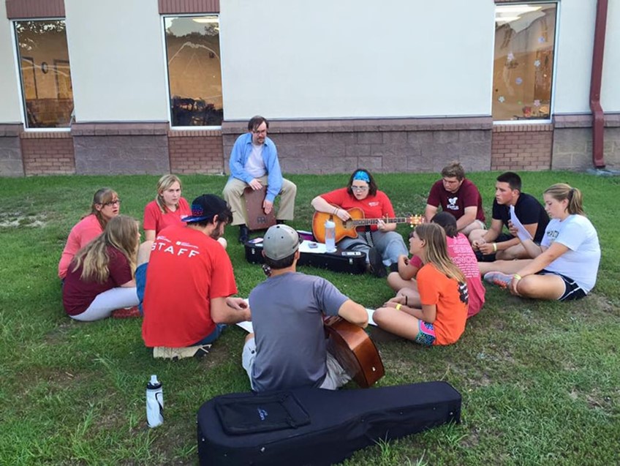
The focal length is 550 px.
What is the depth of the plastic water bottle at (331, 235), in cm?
581.2
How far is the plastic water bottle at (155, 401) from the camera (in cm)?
304.5
